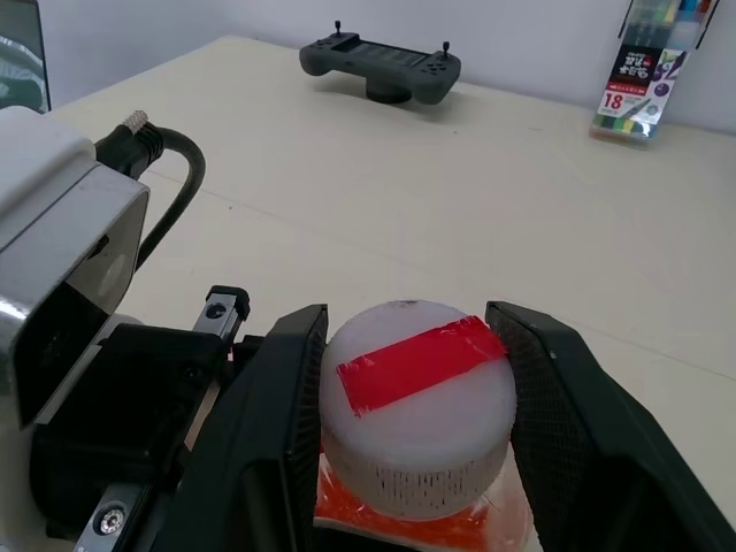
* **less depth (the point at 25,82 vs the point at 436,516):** point at 436,516
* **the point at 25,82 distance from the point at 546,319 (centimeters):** 101.5
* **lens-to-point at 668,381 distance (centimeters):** 28.7
